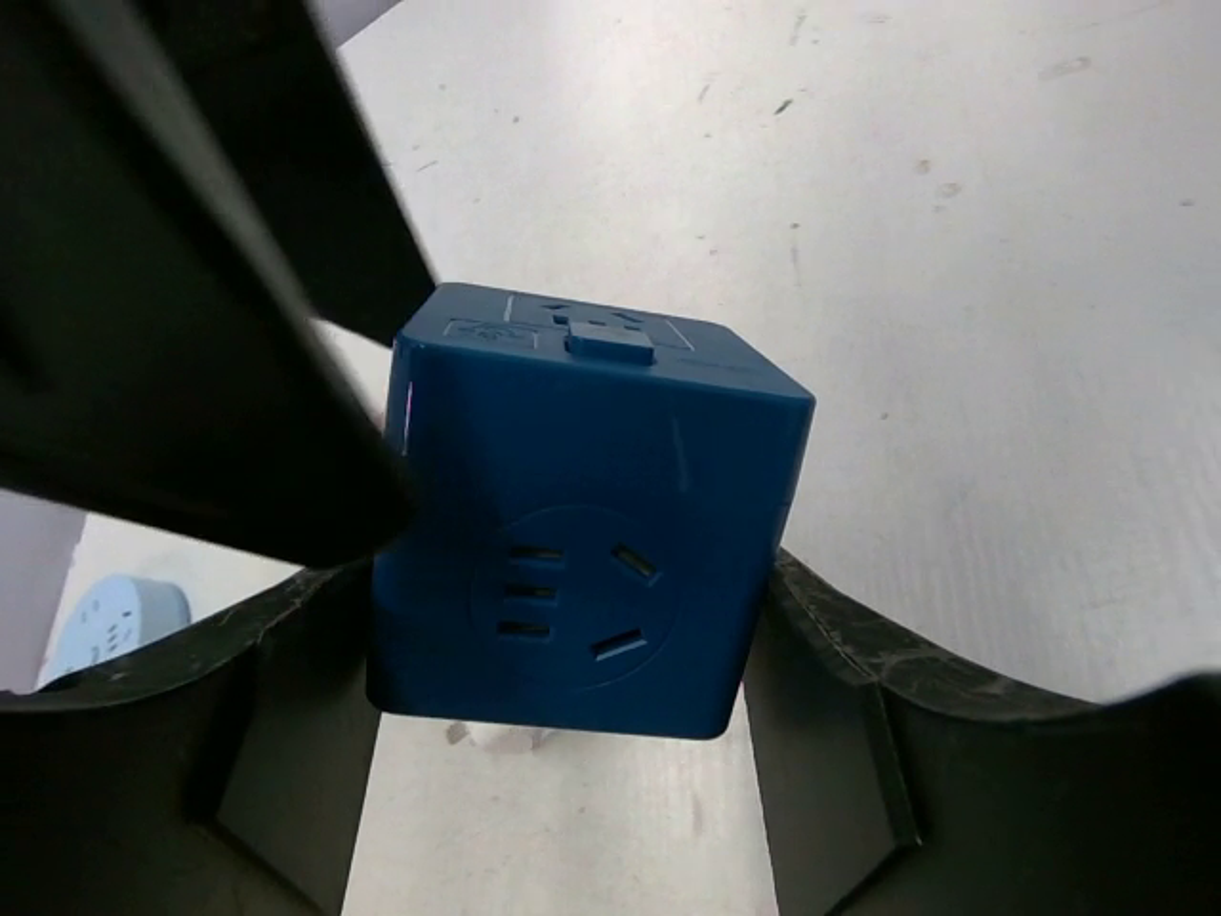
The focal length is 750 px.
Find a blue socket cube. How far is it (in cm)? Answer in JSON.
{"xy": [603, 457], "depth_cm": 10.4}
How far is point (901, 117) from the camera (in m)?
0.280
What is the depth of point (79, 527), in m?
0.576
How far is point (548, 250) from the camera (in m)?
0.365
